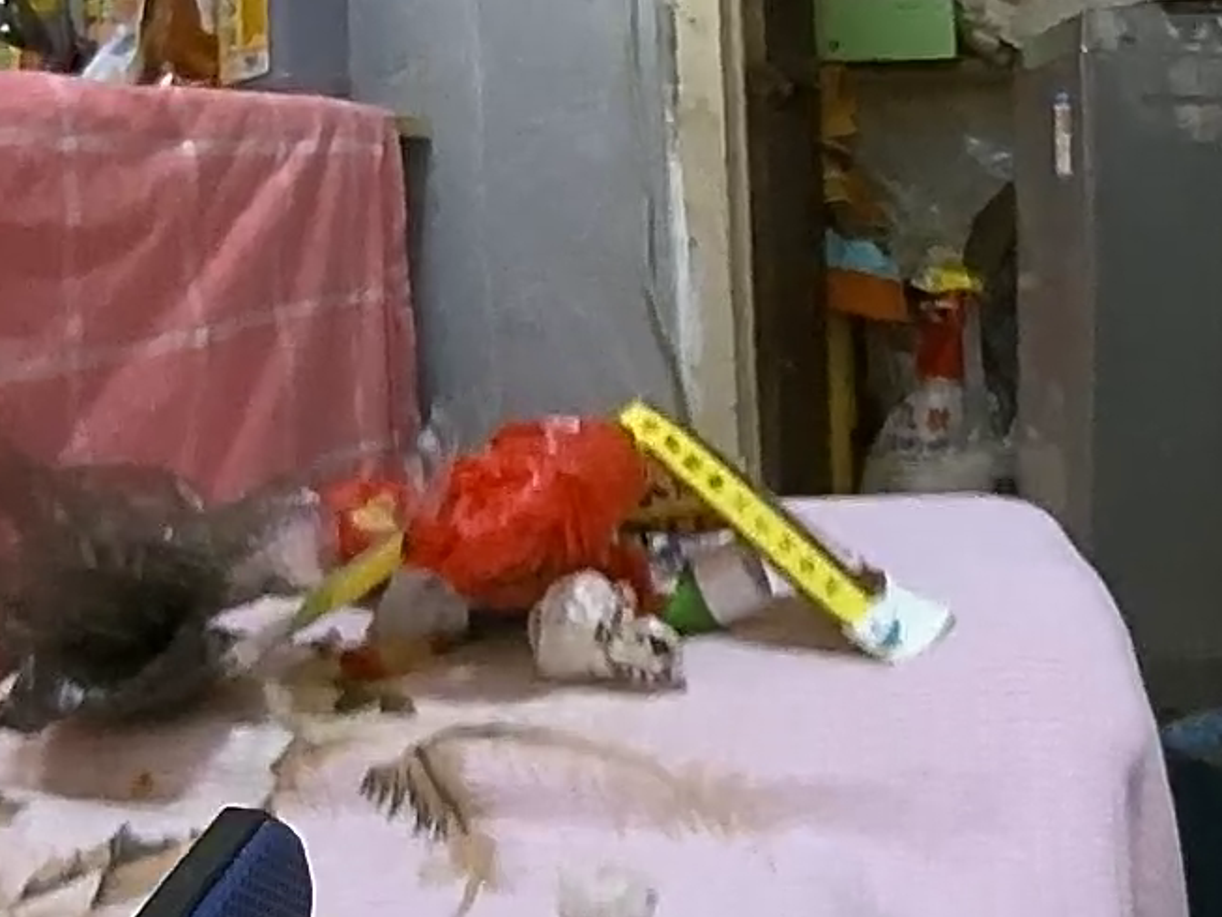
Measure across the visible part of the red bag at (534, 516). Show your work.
Physical span ≈ 8.0 cm
Endpoints: (407, 516), (637, 516)
Span in pixels = 637 − 407 = 230 px
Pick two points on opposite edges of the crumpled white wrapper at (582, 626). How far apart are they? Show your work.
Physical span ≈ 5.3 cm
Endpoints: (528, 621), (679, 637)
Span in pixels = √((679 − 528)² + (637 − 621)²) = 152 px
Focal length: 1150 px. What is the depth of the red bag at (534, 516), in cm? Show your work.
Distance = focal length × physical span / span in pixels = 1150 × 8.0 / 230 = 40.0 cm
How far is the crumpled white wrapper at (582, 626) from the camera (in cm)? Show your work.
Distance = focal length × physical span / span in pixels = 1150 × 5.3 / 152 = 40.1 cm
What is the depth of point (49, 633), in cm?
35.1
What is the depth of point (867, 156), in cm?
206.4
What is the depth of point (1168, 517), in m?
1.275
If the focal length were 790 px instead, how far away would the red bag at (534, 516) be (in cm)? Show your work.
Distance = focal length × physical span / span in pixels = 790 × 8.0 / 230 = 27.5 cm
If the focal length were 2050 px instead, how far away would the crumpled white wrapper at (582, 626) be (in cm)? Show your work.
Distance = focal length × physical span / span in pixels = 2050 × 5.3 / 152 = 71.5 cm
